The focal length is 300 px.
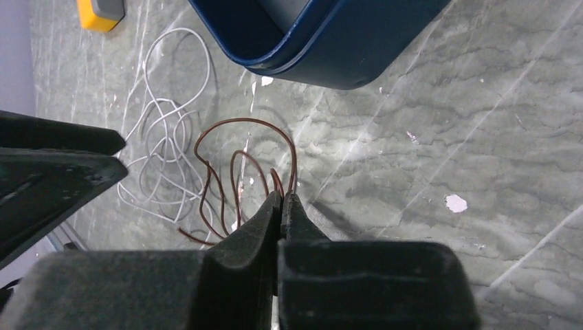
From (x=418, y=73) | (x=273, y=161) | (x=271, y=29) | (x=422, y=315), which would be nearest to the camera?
(x=422, y=315)

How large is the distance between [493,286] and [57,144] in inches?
9.21

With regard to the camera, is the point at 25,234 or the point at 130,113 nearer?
the point at 25,234

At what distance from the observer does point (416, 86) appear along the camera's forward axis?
11.8 centimetres

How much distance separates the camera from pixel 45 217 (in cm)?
15.0

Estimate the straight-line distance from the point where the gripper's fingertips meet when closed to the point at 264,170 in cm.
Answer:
3.2

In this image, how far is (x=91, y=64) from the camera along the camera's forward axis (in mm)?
321

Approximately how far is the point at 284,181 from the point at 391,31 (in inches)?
3.67

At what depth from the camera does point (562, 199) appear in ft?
0.308

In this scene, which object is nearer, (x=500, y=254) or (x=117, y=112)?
(x=500, y=254)

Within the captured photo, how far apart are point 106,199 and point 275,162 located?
0.265 metres

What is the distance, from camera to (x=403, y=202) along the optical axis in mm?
126

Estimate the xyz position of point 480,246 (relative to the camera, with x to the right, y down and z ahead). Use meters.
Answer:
(0.068, 0.031, 0.109)

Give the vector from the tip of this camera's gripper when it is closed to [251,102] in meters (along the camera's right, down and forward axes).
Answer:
(-0.021, -0.055, 0.025)

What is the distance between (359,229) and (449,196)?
4.3 centimetres

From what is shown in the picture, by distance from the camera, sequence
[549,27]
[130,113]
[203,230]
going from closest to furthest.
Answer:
[549,27], [203,230], [130,113]

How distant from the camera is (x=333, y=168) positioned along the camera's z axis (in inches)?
5.72

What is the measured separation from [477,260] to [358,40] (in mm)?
91

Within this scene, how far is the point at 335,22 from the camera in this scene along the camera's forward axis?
8.1cm

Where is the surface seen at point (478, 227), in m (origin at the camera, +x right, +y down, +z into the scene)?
(0.067, 0.024, 0.109)

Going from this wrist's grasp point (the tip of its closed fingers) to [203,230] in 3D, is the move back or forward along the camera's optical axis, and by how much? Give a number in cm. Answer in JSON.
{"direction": "forward", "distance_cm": 7.1}

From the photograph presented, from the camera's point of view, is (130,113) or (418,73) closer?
(418,73)

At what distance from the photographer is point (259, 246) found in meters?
0.080

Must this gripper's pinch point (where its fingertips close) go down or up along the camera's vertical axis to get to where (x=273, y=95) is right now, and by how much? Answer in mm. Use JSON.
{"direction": "up", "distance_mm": 56}

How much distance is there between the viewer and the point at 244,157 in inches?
7.23

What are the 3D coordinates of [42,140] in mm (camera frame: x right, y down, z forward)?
(-149, -13, 173)

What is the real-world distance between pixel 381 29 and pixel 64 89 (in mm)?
441
